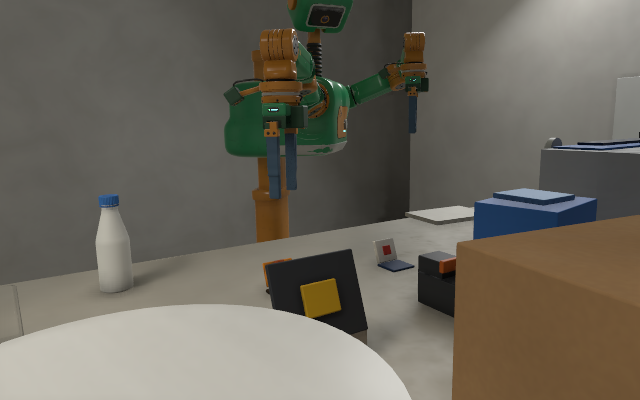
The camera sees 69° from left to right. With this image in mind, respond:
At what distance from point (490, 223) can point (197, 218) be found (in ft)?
9.77

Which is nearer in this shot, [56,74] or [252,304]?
[252,304]

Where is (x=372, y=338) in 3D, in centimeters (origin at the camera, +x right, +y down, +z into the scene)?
(6.7, 17.6, 59.4)

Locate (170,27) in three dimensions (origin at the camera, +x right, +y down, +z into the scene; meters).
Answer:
(-1.033, -1.192, 3.232)

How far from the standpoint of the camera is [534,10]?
2.49m

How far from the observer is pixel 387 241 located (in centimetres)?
90.3

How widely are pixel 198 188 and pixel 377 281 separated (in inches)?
113.19

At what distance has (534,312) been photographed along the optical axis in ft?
0.97

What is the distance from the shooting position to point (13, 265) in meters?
2.93

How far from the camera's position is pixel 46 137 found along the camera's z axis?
9.614ft

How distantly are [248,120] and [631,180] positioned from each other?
2.925 ft

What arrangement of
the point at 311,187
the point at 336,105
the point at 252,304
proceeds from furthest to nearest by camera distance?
the point at 311,187
the point at 336,105
the point at 252,304

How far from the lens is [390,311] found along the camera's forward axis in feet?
2.22

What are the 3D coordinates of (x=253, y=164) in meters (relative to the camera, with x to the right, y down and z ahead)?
(-0.526, -0.281, 3.695)

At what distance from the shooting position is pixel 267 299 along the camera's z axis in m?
0.73

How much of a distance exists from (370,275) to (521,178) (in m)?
2.12

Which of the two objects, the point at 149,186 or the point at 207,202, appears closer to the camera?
the point at 149,186

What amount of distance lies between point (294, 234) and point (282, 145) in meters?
2.77

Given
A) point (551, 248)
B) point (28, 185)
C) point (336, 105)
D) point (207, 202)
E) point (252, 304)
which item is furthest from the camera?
point (207, 202)

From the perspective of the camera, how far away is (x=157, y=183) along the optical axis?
332.5 cm

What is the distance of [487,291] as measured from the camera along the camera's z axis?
0.33 meters

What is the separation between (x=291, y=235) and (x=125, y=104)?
1.64 m

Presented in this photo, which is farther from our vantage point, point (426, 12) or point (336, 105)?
point (426, 12)
